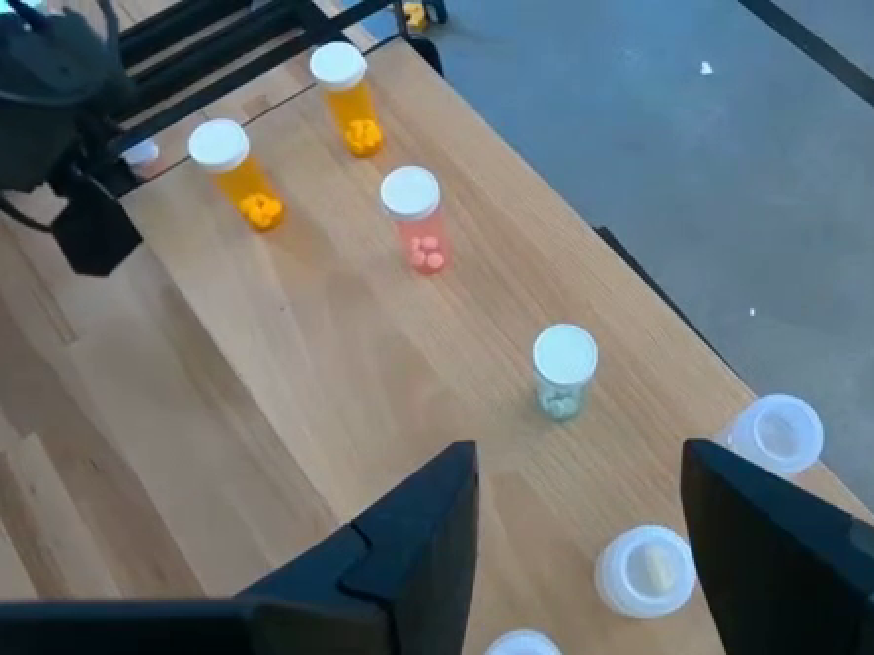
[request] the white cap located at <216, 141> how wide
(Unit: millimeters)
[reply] 28 millimeters
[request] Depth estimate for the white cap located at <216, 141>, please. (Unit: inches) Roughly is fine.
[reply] 12 inches
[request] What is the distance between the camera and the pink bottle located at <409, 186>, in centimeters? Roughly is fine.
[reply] 29 centimeters
